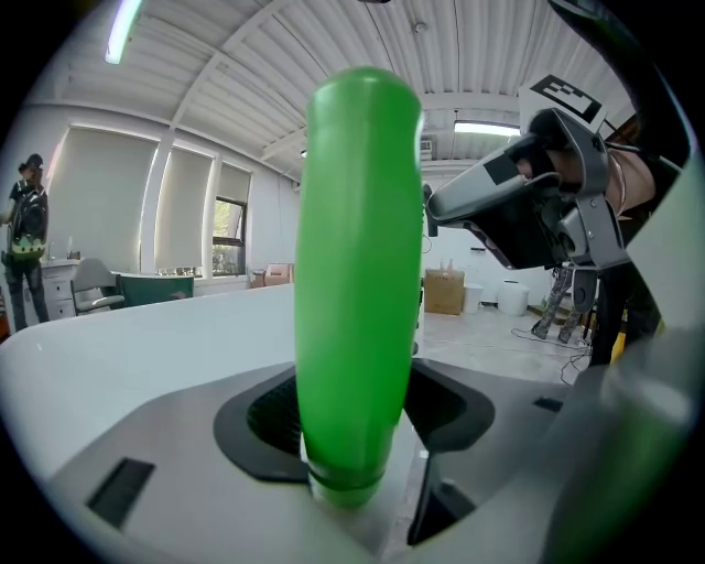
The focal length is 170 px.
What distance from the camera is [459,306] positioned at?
2139mm

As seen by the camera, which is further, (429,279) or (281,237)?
(281,237)

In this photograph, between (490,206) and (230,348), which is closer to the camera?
(490,206)

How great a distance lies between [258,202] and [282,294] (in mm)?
3063

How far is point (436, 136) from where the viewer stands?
6.586 feet

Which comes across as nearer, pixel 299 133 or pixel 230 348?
pixel 230 348

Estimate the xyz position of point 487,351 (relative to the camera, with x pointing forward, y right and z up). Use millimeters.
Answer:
(1148, 1164, -616)

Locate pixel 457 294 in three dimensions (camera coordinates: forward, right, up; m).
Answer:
(2.138, 1.487, -0.194)

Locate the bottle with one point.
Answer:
[358, 275]

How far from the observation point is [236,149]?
6.699 ft

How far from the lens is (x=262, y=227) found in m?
3.048

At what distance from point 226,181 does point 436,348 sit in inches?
157.51

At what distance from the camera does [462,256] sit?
8.846 ft

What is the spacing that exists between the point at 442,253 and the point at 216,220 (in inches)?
162.85

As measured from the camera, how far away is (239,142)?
6.627 feet

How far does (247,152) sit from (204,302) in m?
3.204

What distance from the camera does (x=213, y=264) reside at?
246.1 cm

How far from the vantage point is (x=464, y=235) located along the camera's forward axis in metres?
2.639
